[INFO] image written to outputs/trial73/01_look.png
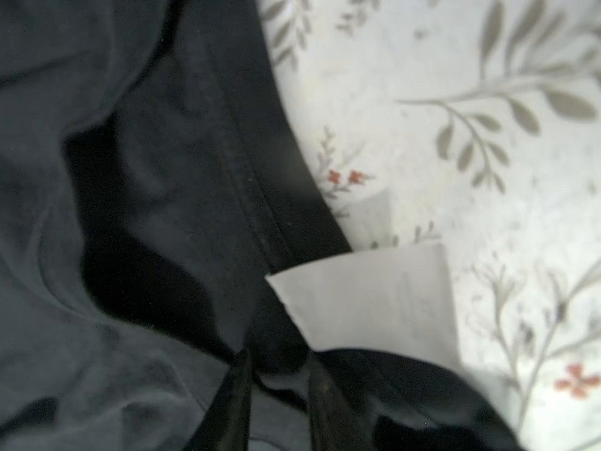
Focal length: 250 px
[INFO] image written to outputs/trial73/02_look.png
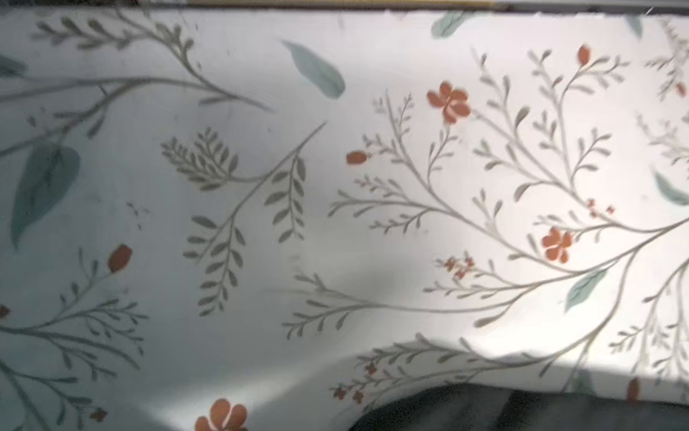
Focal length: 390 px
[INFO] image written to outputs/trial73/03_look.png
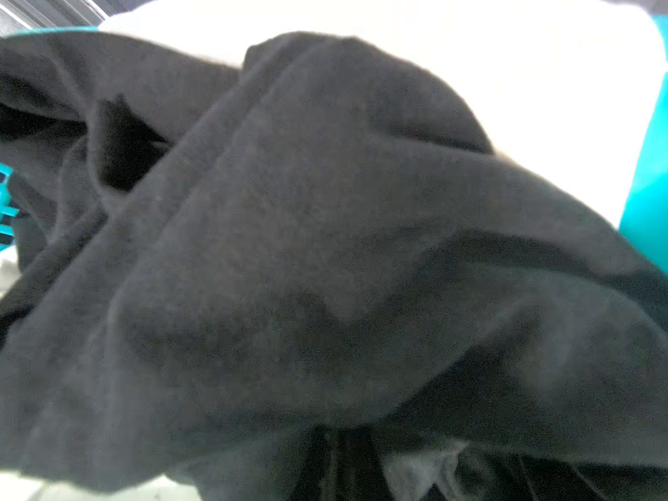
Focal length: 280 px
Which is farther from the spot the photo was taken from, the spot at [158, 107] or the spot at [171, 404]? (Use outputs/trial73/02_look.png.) Looks like the spot at [158, 107].
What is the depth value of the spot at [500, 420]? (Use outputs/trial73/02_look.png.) About 13.4 cm from the camera.
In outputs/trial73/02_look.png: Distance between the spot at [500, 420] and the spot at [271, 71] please It comes to 15.3 cm.
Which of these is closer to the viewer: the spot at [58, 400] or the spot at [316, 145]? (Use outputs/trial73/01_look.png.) Looks like the spot at [316, 145].
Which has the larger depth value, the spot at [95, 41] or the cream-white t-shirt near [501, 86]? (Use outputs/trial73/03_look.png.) Probably the spot at [95, 41].
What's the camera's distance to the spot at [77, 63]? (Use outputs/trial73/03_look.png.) 9.9 cm from the camera.
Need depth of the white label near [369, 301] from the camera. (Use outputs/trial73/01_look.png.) Roughly 8.9 cm from the viewpoint.
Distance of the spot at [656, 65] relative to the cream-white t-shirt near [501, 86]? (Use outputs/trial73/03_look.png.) approx 3.2 cm
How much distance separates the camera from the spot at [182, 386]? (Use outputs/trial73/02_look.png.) 13.6 cm or so.
